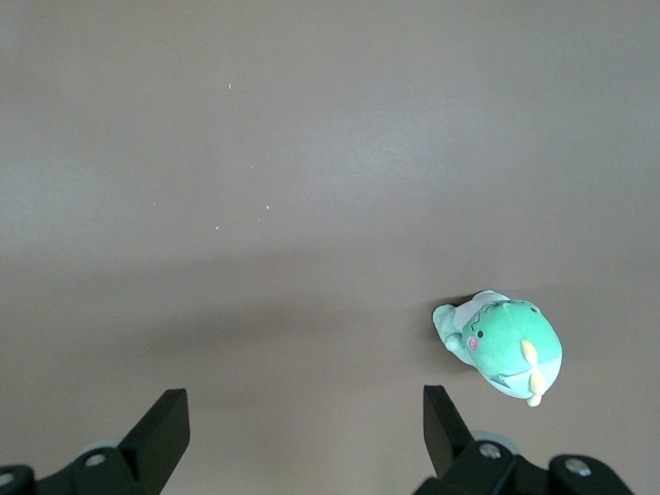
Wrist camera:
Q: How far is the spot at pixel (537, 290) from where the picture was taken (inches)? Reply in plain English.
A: The camera is 23.9 inches from the spot at pixel (537, 290).
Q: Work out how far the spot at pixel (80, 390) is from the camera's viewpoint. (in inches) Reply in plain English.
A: Looks like 24.4 inches.
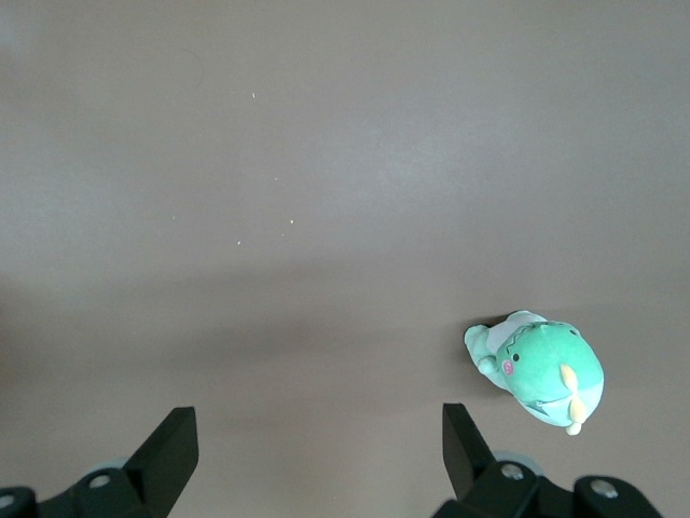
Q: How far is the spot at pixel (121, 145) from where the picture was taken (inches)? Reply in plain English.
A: The camera is 22.6 inches from the spot at pixel (121, 145).
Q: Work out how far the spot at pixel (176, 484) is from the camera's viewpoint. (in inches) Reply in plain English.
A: Looks like 5.2 inches.
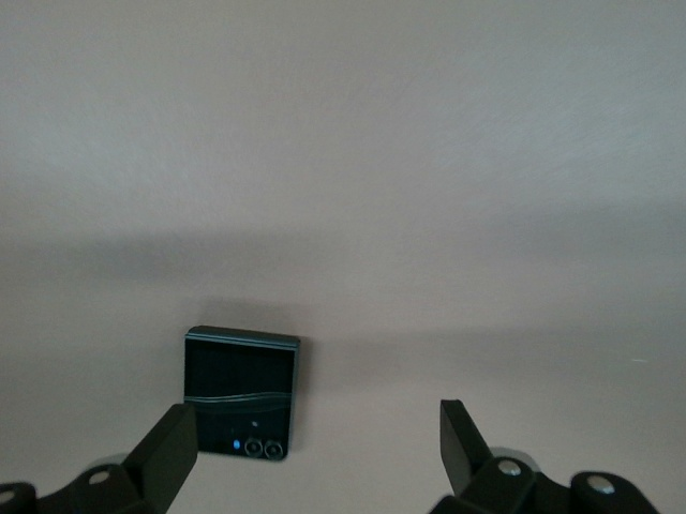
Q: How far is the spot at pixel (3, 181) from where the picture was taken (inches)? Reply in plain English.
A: The camera is 10.6 inches from the spot at pixel (3, 181).
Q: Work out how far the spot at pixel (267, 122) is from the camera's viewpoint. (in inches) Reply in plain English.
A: Looks like 10.0 inches.
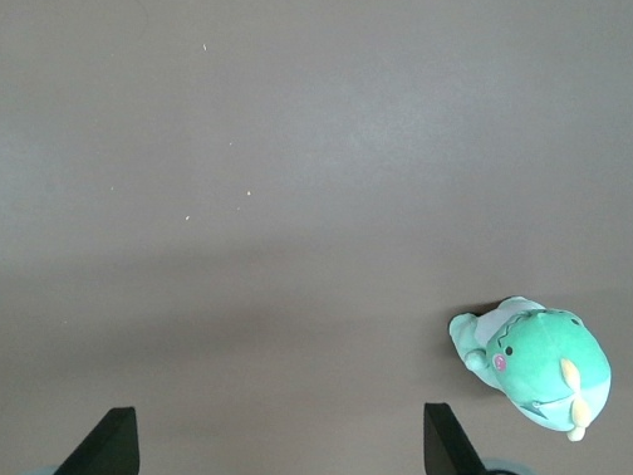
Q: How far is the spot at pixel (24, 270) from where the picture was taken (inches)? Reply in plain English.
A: The camera is 23.6 inches from the spot at pixel (24, 270).
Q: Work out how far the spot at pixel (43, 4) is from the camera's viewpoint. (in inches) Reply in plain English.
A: Looks like 22.0 inches.
